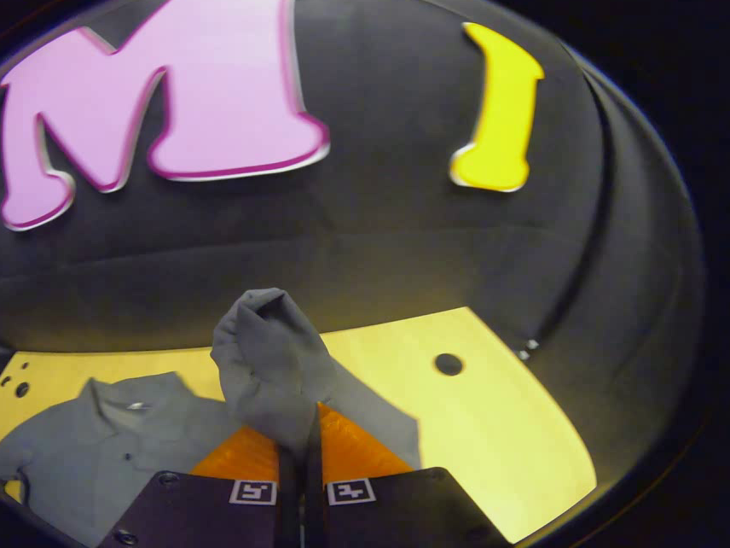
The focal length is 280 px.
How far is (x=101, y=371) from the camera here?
316mm

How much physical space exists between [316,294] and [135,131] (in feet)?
1.175

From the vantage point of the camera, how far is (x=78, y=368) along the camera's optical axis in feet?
0.976

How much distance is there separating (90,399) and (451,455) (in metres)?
0.587

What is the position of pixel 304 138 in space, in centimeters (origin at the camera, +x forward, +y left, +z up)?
(24.8, 5.3, 16.0)

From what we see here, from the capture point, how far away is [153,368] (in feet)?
1.195

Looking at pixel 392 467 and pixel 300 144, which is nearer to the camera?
pixel 392 467

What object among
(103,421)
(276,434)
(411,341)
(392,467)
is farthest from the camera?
(411,341)

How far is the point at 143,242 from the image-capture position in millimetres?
248

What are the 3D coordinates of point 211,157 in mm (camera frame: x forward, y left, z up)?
(223, 146, 139)

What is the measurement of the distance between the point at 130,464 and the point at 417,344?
21.20 inches

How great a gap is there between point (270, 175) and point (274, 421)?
0.264 metres

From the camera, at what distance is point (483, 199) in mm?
408

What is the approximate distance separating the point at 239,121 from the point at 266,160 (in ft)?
0.188

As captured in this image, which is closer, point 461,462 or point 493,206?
point 461,462

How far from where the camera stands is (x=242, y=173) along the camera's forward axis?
24.4 cm

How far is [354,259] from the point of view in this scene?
396 mm

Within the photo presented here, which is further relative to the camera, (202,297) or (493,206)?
(493,206)

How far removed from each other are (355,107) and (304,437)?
1.073 feet

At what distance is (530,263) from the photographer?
0.581 meters

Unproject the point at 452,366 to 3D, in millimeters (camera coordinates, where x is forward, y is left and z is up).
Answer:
(446, -163, -179)

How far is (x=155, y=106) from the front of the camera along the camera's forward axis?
158 mm

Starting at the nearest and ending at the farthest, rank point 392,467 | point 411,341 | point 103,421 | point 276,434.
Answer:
point 392,467 → point 276,434 → point 103,421 → point 411,341
